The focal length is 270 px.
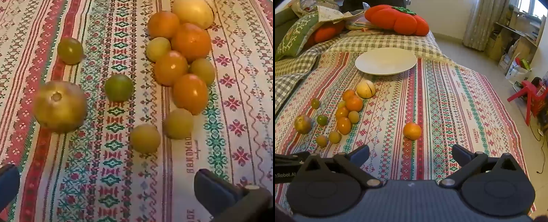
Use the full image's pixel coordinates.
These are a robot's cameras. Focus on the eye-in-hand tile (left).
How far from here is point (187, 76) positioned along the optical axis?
236 mm

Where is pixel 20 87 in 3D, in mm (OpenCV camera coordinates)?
(-121, -24, 267)

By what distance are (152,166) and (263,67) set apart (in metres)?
0.163

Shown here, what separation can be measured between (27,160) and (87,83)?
95 mm

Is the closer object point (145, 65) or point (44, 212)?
point (44, 212)

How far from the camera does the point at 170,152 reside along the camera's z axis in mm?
224

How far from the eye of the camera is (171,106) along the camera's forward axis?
24.9 cm

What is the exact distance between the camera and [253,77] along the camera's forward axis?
26.3cm

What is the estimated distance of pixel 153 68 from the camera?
0.272 m

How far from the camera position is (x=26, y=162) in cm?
22.2

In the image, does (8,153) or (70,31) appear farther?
(70,31)

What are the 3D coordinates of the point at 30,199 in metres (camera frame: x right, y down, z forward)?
(-0.086, 0.074, 0.205)

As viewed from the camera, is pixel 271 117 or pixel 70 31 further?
pixel 70 31

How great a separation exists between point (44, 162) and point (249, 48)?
244mm

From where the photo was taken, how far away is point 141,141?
0.216m

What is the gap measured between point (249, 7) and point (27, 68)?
293 millimetres

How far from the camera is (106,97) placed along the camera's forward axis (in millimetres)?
256
